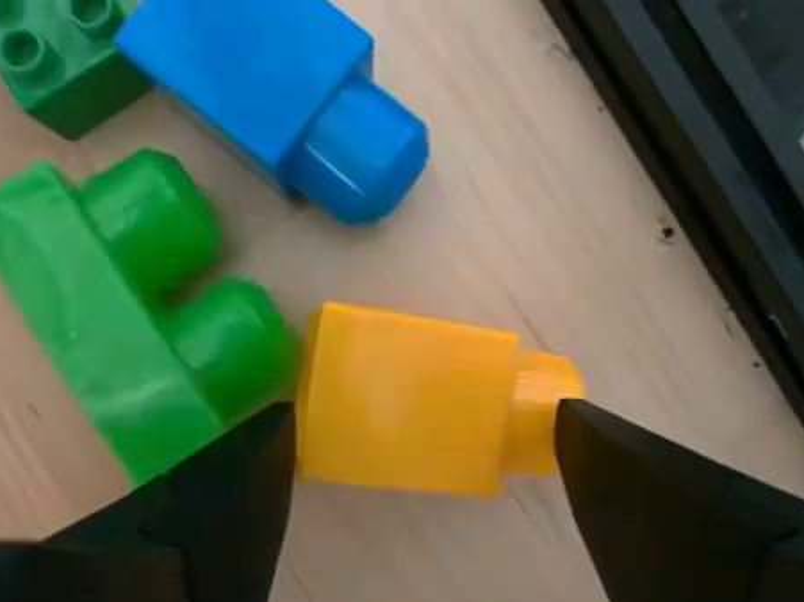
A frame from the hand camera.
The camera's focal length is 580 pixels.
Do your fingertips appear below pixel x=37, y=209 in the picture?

yes

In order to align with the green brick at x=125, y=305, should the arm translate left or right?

left

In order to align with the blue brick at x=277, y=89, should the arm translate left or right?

left

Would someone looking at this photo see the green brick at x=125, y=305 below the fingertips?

no

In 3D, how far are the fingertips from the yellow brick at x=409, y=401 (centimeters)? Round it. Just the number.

1

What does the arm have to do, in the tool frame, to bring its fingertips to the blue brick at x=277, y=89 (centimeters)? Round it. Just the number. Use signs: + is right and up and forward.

[-3, 6, 2]

